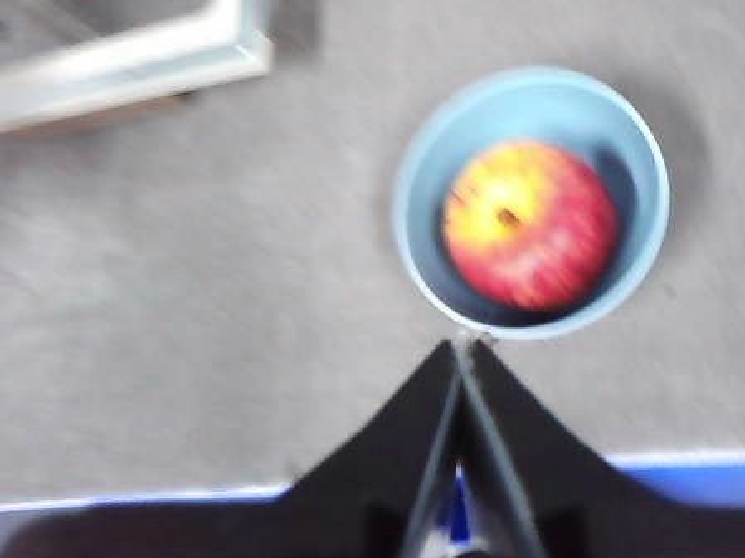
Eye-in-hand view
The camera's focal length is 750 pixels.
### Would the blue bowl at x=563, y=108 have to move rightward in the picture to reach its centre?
No.

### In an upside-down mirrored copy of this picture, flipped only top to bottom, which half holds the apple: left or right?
Right.

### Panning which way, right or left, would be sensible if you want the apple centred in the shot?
Right.

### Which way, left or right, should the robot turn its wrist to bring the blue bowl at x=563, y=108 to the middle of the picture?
Right.

